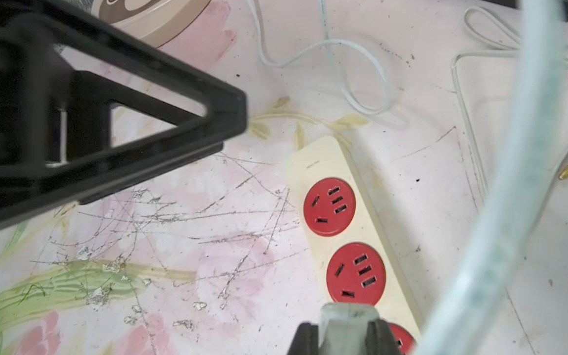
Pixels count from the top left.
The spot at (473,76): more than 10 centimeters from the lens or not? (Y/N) Y.
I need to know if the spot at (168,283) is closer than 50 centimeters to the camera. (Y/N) Y.
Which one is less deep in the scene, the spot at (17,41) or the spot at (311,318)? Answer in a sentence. The spot at (17,41) is nearer the lens.
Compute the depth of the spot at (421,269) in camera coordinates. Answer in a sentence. The spot at (421,269) sits about 20.8 centimeters away.
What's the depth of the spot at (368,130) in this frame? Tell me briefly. Close to 25.5 centimeters.
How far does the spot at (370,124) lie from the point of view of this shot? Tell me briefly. Roughly 25.5 centimeters from the viewpoint.
